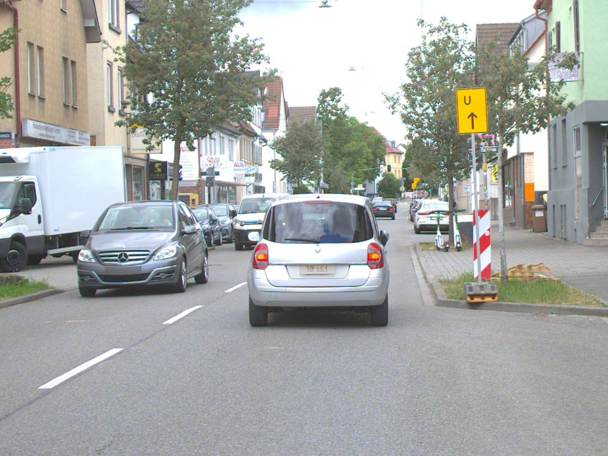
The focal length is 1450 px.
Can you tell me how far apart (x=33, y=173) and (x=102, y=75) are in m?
18.3

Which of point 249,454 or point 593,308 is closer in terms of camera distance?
point 249,454

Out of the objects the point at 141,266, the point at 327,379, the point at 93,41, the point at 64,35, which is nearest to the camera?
the point at 327,379

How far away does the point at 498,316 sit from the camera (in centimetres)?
1821

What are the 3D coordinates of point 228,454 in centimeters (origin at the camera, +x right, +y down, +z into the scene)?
(-44, 132, 850)

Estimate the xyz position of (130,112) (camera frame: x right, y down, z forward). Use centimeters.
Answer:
(-661, -436, 5526)

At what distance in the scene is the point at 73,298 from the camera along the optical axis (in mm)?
22986

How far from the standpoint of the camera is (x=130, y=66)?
55249 mm

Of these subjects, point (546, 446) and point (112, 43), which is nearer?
point (546, 446)

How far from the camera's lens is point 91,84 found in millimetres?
48382

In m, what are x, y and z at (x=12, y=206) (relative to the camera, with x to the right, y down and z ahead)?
(-6.79, -0.51, 33.77)

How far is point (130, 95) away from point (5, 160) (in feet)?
67.4

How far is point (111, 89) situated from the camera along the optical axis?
174 feet

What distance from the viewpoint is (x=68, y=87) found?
45.3 m

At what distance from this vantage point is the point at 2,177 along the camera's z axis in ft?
113

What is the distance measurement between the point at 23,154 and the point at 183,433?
26294mm

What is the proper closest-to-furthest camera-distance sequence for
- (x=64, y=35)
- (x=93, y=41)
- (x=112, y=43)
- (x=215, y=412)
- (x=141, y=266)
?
(x=215, y=412) → (x=141, y=266) → (x=64, y=35) → (x=93, y=41) → (x=112, y=43)

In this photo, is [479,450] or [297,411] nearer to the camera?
[479,450]

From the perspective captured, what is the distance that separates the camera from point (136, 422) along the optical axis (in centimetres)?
970

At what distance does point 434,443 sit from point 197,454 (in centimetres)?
150

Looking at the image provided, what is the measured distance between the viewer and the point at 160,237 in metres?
24.6

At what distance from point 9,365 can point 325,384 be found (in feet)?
10.3

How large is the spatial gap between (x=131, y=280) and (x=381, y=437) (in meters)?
15.5
